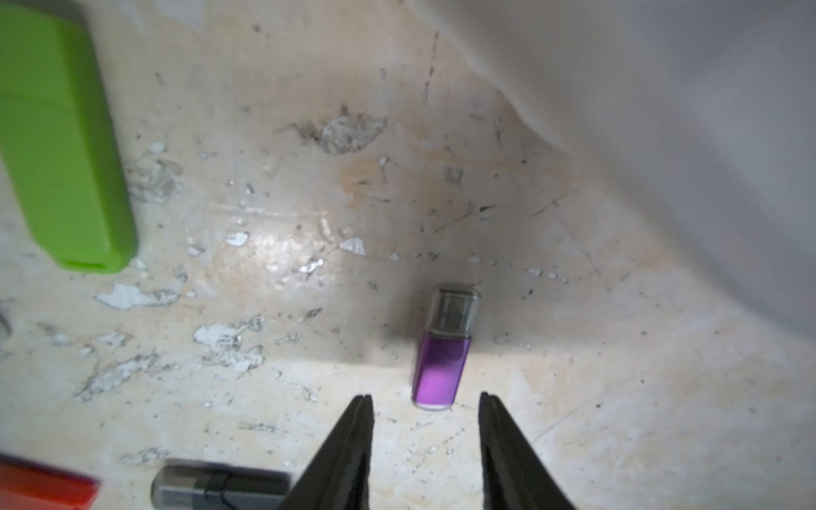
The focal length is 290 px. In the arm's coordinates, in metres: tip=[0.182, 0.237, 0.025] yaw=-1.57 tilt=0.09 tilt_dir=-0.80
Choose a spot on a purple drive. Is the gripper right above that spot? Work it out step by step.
Purple drive: at (449, 332)
Where the gripper would land: (415, 384)
Error right in the picture: about 0.011 m
Error up in the picture: about 0.022 m
Picture right, in the arm's axes = (cos(yaw), sin(yaw)) = (cos(-1.57), sin(-1.57)) = (0.001, -1.000)
Picture up, in the arm's axes = (-sin(yaw), cos(yaw)) = (1.000, 0.001)
Move = error right * picture right + error up * picture up = 0.011 * (0.001, -1.000) + 0.022 * (1.000, 0.001) = (0.022, -0.011) m
New position = tip + move = (0.182, 0.237) + (0.022, -0.011) = (0.204, 0.226) m
Length of the move = sqrt(0.022^2 + (-0.011)^2) = 0.025 m
Lined up (within 0.02 m)? 0.025 >= 0.02, so no
